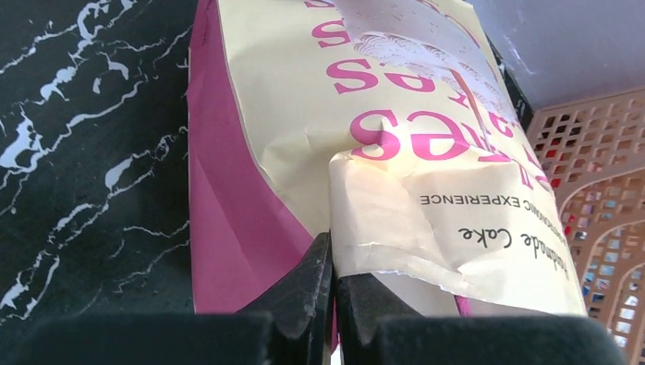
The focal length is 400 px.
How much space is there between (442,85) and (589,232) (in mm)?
411

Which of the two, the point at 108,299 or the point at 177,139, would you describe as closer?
the point at 108,299

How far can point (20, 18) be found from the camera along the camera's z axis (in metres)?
0.276

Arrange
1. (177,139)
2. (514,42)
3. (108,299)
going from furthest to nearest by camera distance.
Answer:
(514,42) > (177,139) > (108,299)

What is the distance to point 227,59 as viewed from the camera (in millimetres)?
179

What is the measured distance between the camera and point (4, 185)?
267mm

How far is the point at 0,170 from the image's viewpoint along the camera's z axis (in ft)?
0.873

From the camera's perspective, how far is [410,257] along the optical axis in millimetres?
122

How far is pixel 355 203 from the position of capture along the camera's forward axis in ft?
0.427

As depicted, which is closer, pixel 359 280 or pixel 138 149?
pixel 359 280

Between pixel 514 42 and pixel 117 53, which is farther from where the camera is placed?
pixel 514 42

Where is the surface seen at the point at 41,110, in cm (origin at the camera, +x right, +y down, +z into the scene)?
(-19.1, -4.9, 27.8)

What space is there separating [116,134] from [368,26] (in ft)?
0.690

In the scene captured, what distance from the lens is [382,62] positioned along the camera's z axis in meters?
0.170

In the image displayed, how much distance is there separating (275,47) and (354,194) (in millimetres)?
83

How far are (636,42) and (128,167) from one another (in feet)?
1.762

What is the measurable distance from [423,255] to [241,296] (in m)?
0.098

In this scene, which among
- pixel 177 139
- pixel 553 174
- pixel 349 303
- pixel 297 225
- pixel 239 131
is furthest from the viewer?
pixel 553 174

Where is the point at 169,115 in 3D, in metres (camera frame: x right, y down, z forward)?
(-0.119, -0.053, 0.318)

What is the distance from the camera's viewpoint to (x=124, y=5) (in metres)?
0.307

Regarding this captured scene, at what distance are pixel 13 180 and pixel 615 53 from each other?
0.602m

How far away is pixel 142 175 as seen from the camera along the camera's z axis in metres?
0.306

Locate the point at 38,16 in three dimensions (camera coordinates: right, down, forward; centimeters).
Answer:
(-19.3, -11.3, 28.1)
